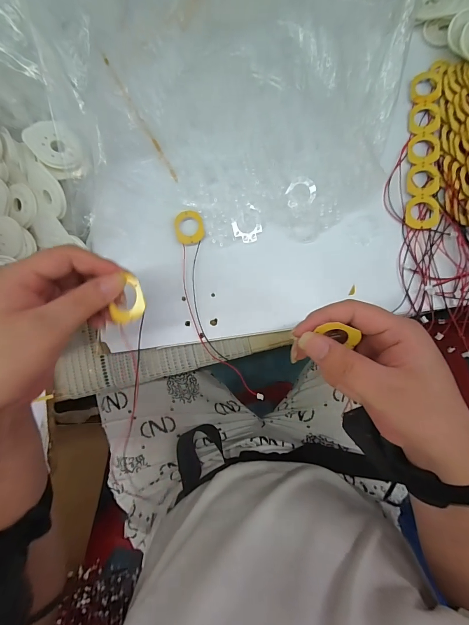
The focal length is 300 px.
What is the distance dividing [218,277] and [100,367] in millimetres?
175

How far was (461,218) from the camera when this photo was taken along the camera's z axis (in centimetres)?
33.5

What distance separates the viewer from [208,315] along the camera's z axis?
1.109 feet

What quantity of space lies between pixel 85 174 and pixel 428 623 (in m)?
0.493

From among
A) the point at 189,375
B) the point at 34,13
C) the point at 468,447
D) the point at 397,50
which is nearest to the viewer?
the point at 468,447

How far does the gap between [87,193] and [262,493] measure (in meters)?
0.385

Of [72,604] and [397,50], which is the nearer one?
[397,50]

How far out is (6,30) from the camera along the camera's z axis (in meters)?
0.267

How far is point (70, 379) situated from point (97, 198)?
0.692 feet

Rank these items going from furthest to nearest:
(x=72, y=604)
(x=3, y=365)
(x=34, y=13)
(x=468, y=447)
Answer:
1. (x=72, y=604)
2. (x=34, y=13)
3. (x=468, y=447)
4. (x=3, y=365)

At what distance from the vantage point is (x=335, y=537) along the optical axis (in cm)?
31.3

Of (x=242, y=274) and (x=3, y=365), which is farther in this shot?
(x=242, y=274)

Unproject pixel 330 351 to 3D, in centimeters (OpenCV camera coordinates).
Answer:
(6.9, 2.7, 22.3)

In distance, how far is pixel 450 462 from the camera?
0.743 feet

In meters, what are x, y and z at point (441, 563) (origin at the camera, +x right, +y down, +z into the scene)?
(0.185, 0.222, 0.295)

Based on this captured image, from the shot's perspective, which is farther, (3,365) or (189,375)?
(189,375)

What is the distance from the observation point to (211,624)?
0.234m

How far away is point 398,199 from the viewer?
34.4 cm

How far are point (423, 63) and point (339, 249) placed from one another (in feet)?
0.848

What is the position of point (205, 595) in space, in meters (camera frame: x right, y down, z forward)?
(-0.023, 0.219, 0.253)

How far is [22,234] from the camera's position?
32.5 centimetres

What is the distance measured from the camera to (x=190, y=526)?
337 mm

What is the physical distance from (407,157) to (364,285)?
0.526 feet
